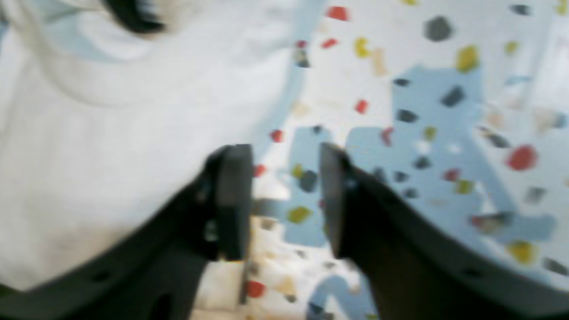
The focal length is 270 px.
Could you tell me how far apart point (191, 146) and point (565, 8) really are? Roughly is fine. Reply in plain English.
Answer:
I'd say 22 centimeters.
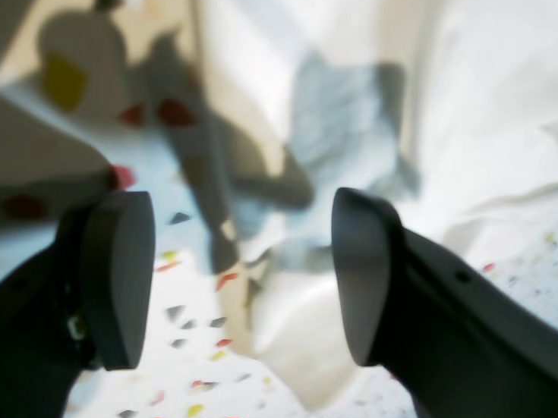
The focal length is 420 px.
Could you tell me how far apart point (273, 333) and point (1, 111) really are? Roughly is fine. Reply in plain English.
Answer:
I'd say 16 centimeters.
